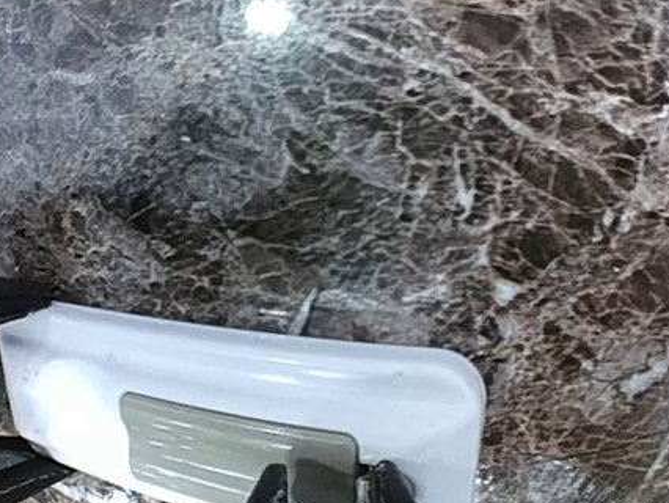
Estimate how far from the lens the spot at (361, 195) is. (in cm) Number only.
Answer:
11.1
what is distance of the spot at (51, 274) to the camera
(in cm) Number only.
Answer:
14.3
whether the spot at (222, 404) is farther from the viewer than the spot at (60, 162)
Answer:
nope
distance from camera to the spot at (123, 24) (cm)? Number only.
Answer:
12.1
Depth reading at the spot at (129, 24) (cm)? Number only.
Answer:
12.1
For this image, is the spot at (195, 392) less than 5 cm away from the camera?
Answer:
nope
